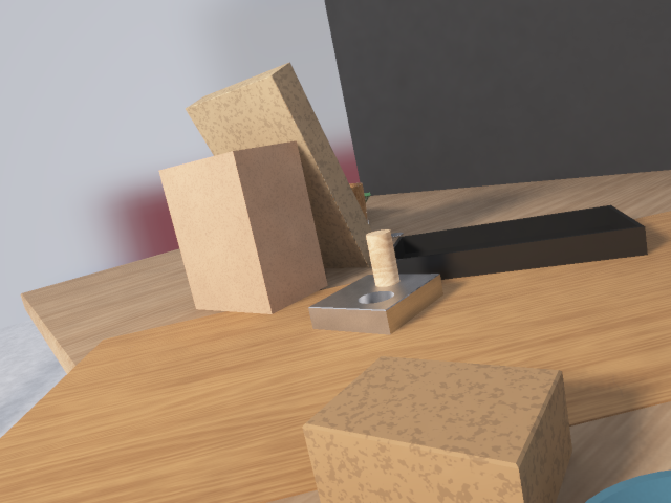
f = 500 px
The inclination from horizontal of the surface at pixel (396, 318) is 90 deg.
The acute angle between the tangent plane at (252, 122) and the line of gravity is 22 deg.
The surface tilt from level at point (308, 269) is 90 deg.
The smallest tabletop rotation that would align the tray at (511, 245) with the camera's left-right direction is 16 deg.
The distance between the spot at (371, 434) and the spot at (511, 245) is 26.1 centimetres.
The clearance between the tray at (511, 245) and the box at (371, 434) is 20.0 centimetres.
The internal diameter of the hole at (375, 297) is 2.4 centimetres.
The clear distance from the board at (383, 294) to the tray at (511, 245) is 1.7 centimetres.
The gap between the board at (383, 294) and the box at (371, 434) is 9.8 centimetres.
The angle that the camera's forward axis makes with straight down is 79 deg.
